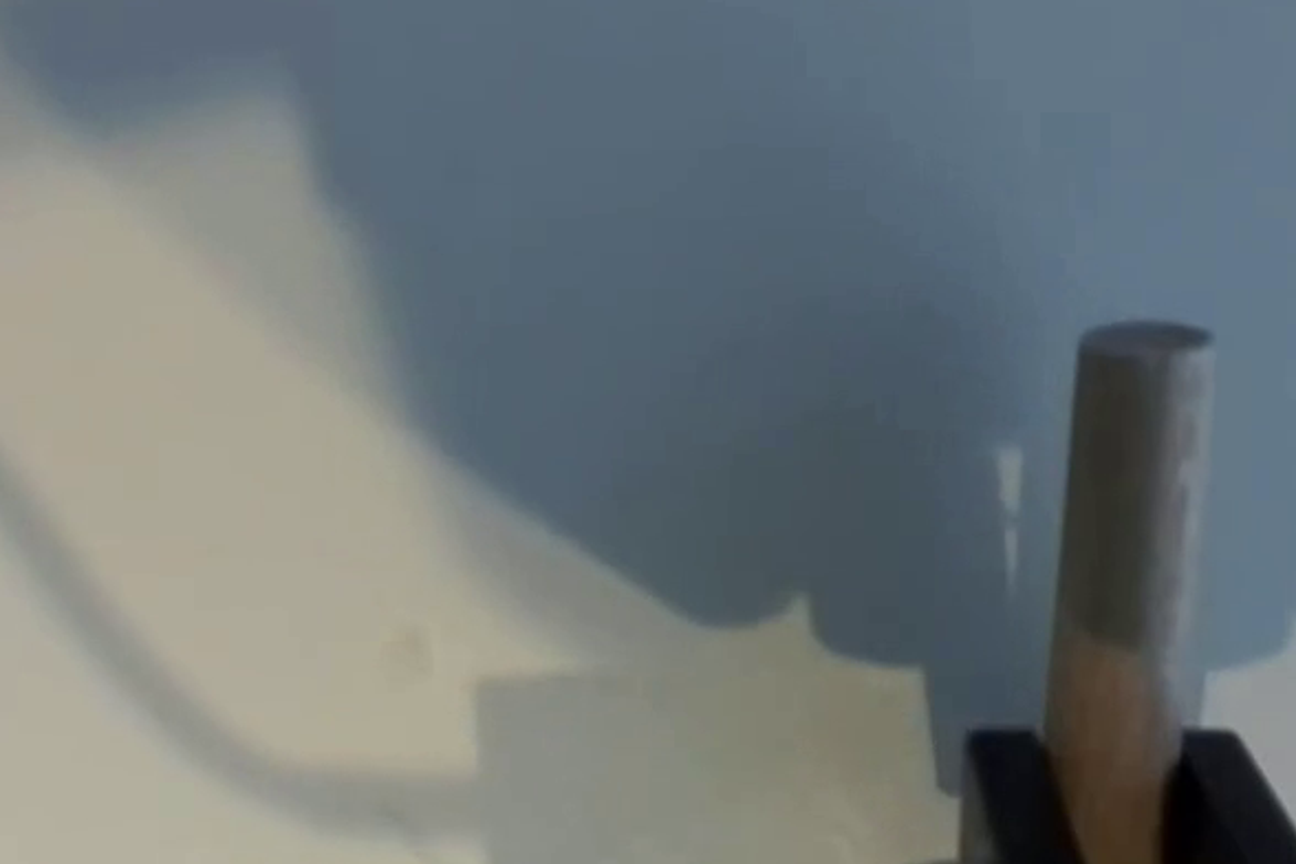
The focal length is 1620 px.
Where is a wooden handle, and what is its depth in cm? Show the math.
Position in the image: (1127, 613)
Opposite edges: (1050, 651), (1179, 662)
Apparent size = √((1179 − 1050)² + (662 − 651)²) = 129 px
Actual size ≈ 1.2 cm
Depth = focal length × actual size / apparent size = 1620 × 1.2 / 129 = 15.1 cm
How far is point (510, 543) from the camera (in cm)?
17.0
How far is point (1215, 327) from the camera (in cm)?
16.2
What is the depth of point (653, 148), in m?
0.155
